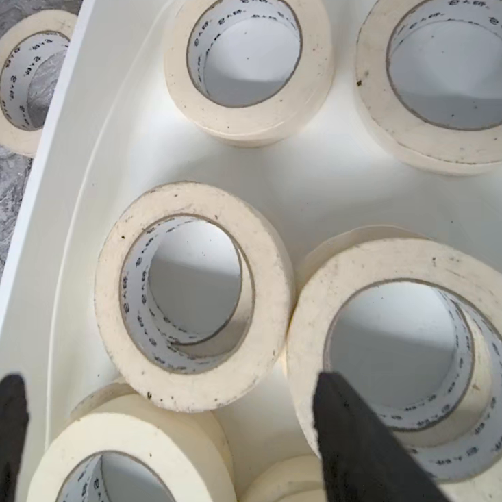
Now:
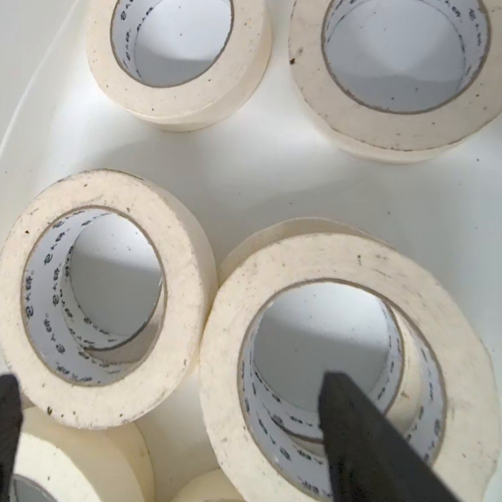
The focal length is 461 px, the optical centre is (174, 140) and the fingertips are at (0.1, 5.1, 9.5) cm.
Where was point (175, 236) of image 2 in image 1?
[261, 240]
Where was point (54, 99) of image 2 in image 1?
[132, 118]
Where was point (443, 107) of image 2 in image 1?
out of view
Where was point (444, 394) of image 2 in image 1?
out of view
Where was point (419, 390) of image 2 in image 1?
[490, 382]
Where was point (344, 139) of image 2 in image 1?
[410, 153]
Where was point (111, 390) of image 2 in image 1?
[206, 377]
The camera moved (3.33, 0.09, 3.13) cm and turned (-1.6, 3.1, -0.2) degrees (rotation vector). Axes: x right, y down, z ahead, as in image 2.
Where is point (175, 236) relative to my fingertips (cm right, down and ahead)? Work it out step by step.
Match in image 1: (261, 240)
Lens distortion: small
With the camera's turn undone = (261, 240) rotated by (1.6, -3.1, 0.2) degrees = (235, 226)
Disparity in x = 235 − 175 = 60 px
Pixels from centre = 235 − 174 = 61 px
Depth = (focal length × move right − pixels from centre × move ahead) ÷ disparity = (461 × 3.33 − 61 × 3.13) ÷ 60 = (1535.13 − 190.93) ÷ 60 = 1344.2 ÷ 60 = 22.4 cm
Right of the camera ≈ 0.0 cm
Down from the camera ≈ 4.4 cm
Offset = (right, down, depth) − fingertips = (0.0, 4.4, 22.4) − (0.1, 5.1, 9.5) = (-0.1, -0.7, 12.9) cm
Between the fingers? no
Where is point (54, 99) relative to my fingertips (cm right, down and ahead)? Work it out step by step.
Match in image 1: (132, 118)
Lens distortion: small
With the camera's turn undone = (132, 118) rotated by (1.6, -3.1, 0.2) degrees = (107, 105)
Disparity in x = 107 − 54 = 53 px
Pixels from centre = 107 − 174 = -67 px
Depth = (focal length × move right − pixels from centre × move ahead) ÷ disparity = (461 × 3.33 − (-67) × 3.13) ÷ 53 = (1535.13 − (-209.71)) ÷ 53 = 1744.84 ÷ 53 = 32.9 cm
Right of the camera ≈ -8.6 cm
Down from the camera ≈ -2.7 cm
Offset = (right, down, depth) − fingertips = (-8.6, -2.7, 32.9) − (0.1, 5.1, 9.5) = (-8.7, -7.8, 23.4) cm
Between the fingers? no
